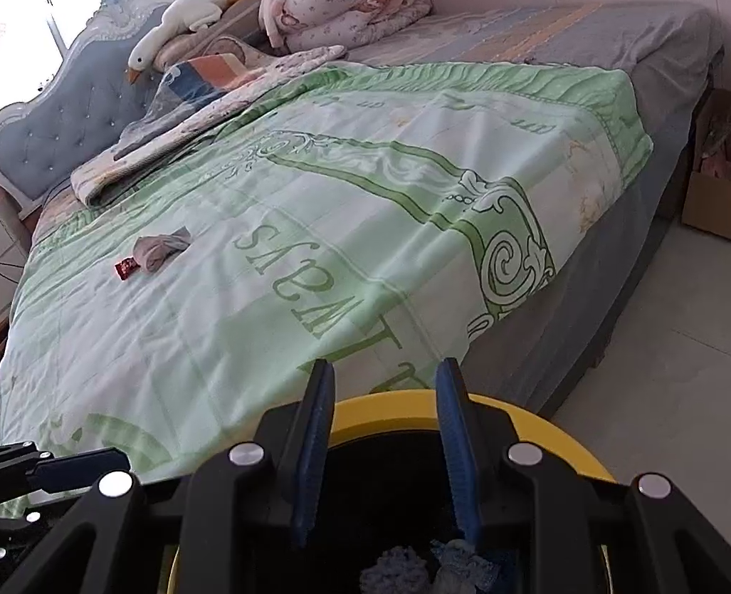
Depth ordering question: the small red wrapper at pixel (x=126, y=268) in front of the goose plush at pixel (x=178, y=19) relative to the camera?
Yes.
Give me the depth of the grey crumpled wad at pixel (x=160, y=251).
21.0 inches.
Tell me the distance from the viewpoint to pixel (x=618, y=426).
27.4 inches.
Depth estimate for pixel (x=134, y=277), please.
21.3 inches.
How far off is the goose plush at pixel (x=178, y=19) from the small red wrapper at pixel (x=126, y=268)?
68.2 inches.
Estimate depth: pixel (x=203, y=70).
60.1 inches.
